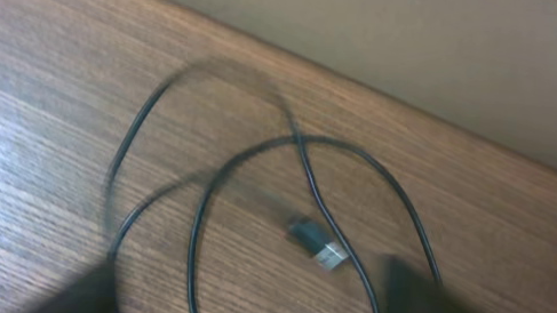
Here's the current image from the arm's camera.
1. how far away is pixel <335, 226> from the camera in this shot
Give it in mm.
205
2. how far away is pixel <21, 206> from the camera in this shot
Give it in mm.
171
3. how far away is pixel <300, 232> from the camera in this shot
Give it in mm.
199
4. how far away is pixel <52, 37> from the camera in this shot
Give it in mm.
202
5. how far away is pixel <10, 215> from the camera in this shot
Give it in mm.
169
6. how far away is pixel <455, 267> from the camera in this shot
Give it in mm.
214
